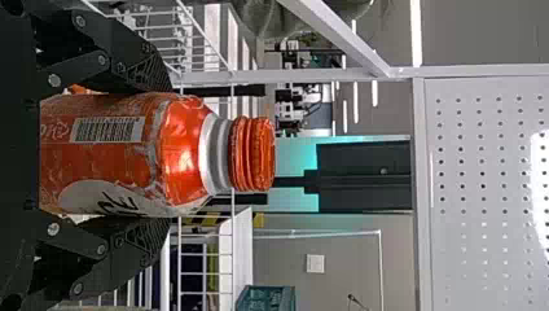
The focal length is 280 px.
The distance between the camera and the surface at 481,166 comes out to 0.35 metres.
Measured from the camera, the surface at 275,215 is 2.00 metres away.
The distance between the camera and the surface at 304,267 comes out to 1.93 metres.
